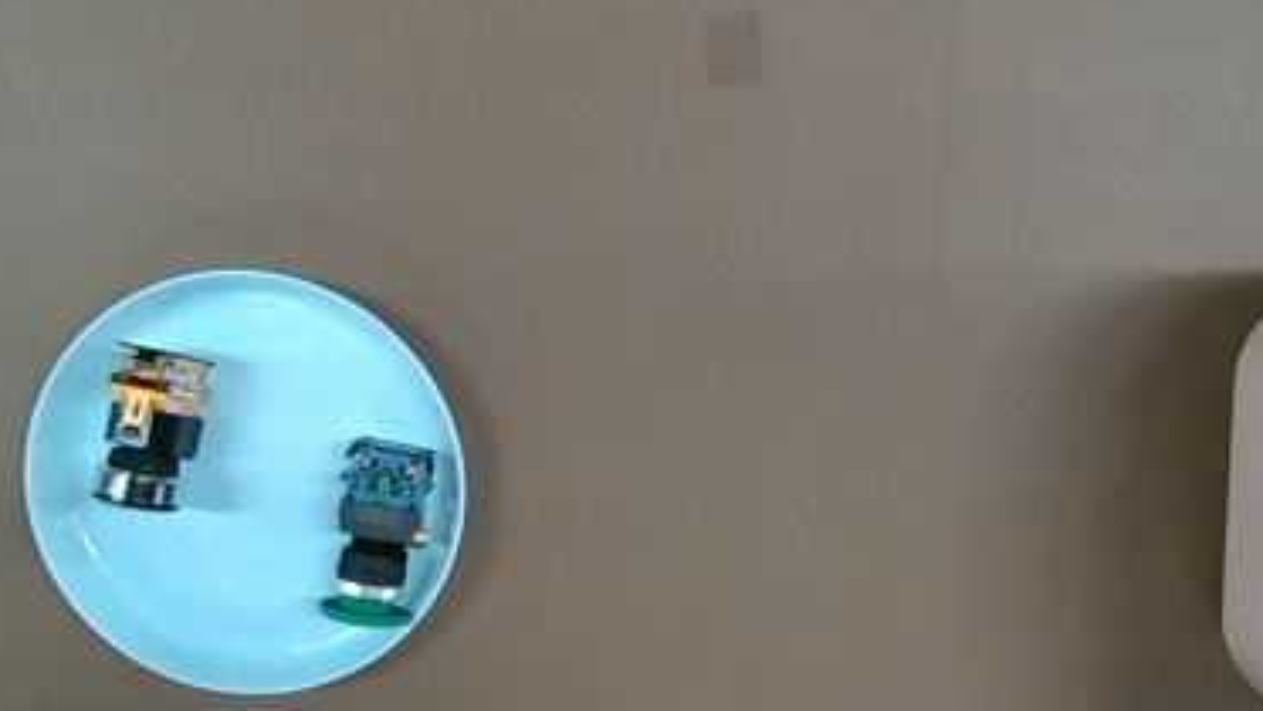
(1) Looking at the blue plate at pixel (204, 590), how wide is it? Give it in inches.
Solution: 7.3 inches
(2) Give me the range from the camera to the blue plate at pixel (204, 590). Give it in inches.
Solution: 22.9 inches
